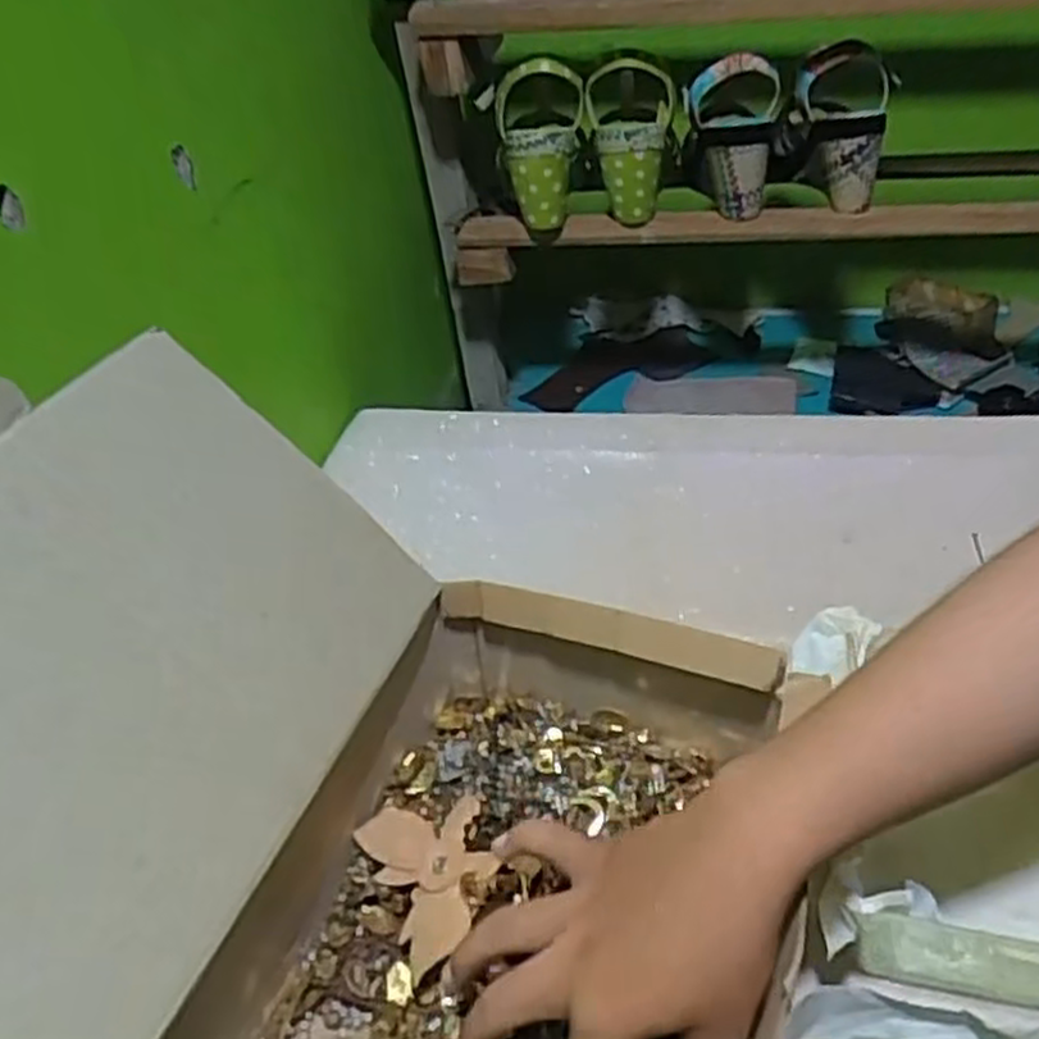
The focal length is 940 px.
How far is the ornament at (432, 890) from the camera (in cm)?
44.6
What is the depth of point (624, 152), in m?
0.815
